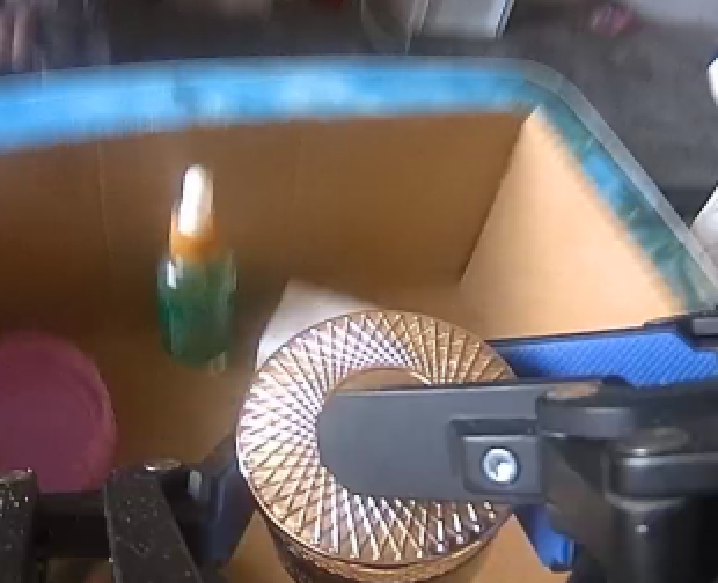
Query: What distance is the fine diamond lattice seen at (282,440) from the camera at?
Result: 5.0 inches
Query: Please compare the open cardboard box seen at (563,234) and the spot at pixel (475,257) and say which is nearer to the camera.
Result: the open cardboard box seen at (563,234)
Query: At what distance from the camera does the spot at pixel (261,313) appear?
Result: 13.4 inches
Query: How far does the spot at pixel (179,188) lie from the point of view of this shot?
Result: 10.8 inches
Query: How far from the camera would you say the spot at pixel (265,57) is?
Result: 54.1 inches
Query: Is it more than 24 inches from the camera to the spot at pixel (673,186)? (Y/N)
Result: Y
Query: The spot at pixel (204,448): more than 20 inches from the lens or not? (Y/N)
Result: N
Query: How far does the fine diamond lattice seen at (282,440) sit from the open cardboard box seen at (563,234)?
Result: 7.7 inches
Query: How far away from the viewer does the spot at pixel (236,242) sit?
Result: 12.1 inches
